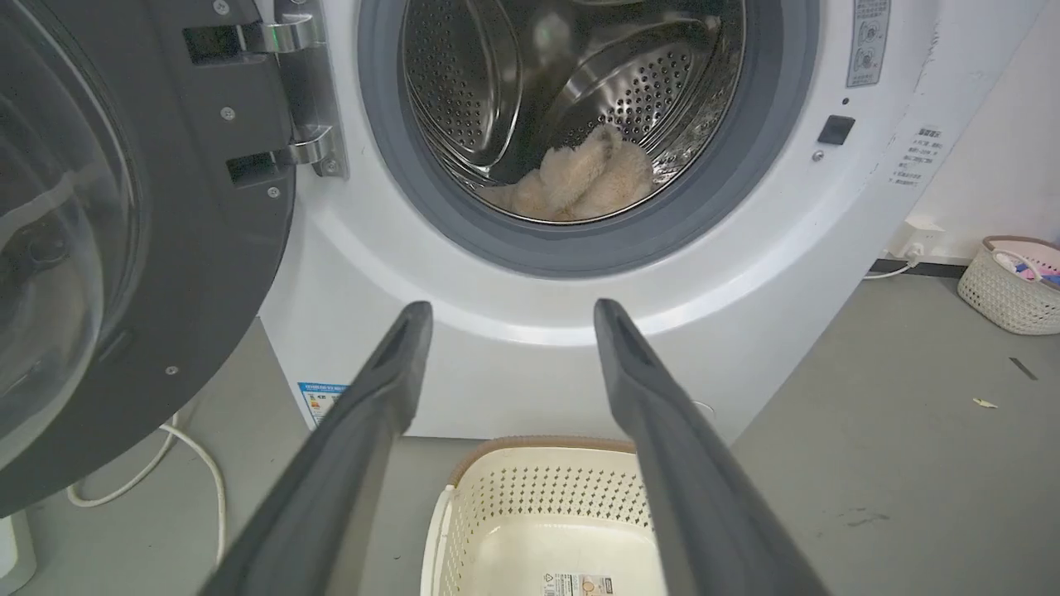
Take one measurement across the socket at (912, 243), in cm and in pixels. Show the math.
Real size ≈ 11.3 cm
Opposite edges: (903, 258), (929, 219)
Apparent size = √((929 − 903)² + (258 − 219)²) = 47 px
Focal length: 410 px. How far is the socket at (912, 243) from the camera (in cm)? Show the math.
Distance = focal length × real size ÷ apparent size = 410 × 11.3 ÷ 47 = 98.6 cm
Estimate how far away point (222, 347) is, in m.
0.31
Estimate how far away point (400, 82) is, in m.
0.30
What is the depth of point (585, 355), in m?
0.45
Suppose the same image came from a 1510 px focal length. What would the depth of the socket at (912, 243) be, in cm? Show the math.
Distance = focal length × real size ÷ apparent size = 1510 × 11.3 ÷ 47 = 363.0 cm
